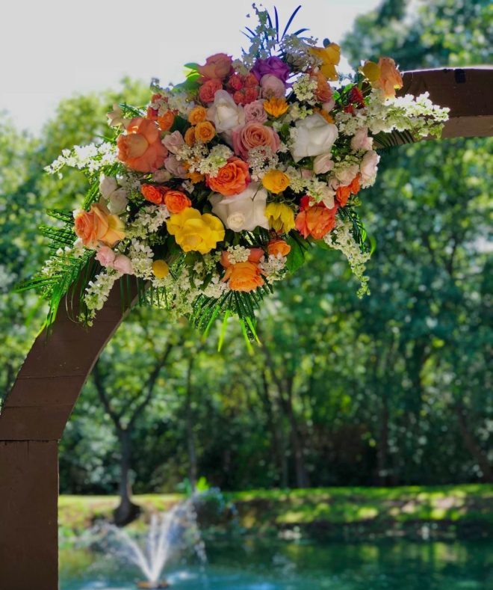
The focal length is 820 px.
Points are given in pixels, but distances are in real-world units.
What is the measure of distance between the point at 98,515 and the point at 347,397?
5.12 meters

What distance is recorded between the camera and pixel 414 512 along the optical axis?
10.4m

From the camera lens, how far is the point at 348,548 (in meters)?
9.73

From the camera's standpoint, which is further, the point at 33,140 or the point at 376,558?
the point at 33,140

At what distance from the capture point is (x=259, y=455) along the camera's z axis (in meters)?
15.1

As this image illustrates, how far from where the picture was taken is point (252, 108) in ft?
5.88

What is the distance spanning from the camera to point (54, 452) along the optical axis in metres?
2.07

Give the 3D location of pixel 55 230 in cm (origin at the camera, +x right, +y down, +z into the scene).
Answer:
(-48, -16, 205)

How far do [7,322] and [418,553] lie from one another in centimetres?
653

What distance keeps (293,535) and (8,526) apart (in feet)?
30.3

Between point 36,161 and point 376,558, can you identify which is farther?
point 36,161

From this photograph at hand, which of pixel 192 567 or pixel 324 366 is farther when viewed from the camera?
pixel 324 366

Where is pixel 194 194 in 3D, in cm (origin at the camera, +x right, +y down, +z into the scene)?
(-12, -23, 185)

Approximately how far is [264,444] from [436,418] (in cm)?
317

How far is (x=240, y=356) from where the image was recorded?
48.9 ft

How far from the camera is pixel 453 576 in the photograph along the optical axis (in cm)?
796

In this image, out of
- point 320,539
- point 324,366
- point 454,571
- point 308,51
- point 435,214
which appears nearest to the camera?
point 308,51

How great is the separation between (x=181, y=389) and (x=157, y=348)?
84.0 inches

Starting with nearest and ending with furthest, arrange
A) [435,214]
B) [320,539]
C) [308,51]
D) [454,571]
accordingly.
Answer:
1. [308,51]
2. [454,571]
3. [320,539]
4. [435,214]

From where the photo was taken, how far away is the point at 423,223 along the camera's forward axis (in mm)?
12680

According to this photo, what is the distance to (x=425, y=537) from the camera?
999 centimetres

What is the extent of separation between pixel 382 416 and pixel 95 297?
12.6 m

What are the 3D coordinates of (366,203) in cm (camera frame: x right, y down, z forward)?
(183, -139, 1247)
